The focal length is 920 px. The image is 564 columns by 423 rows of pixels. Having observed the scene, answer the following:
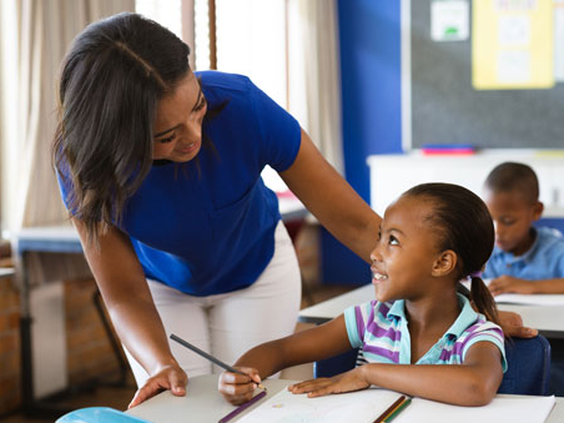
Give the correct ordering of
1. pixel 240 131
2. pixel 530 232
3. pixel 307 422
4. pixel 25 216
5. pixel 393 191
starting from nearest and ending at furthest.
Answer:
pixel 307 422, pixel 240 131, pixel 530 232, pixel 25 216, pixel 393 191

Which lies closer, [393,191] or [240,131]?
[240,131]

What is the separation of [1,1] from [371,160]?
2.88 metres

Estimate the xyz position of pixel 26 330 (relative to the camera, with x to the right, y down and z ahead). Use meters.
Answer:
(-0.98, 0.46, 3.59)

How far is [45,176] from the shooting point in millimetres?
3696

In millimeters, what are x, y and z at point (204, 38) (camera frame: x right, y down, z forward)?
(-434, -967, 5181)

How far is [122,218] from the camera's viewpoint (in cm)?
153

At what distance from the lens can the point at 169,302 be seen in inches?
67.8

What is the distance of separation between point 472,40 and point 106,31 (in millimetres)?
4908

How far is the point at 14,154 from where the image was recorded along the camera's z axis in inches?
145

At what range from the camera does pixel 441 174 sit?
5770mm

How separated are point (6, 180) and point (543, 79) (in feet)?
11.4

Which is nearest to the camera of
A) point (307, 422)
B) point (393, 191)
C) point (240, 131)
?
point (307, 422)

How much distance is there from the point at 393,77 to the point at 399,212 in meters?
4.84

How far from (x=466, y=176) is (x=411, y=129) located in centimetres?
59

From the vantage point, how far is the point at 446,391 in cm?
121

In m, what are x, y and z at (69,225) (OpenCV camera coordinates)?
(-0.85, 0.06, 3.75)

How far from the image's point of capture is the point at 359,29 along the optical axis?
20.6 ft

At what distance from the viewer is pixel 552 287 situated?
92.4 inches

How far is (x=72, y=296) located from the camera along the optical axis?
399cm

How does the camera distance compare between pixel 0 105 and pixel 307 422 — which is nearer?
pixel 307 422

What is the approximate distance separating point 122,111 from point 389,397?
1.72 ft

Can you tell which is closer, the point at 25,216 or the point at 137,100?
the point at 137,100
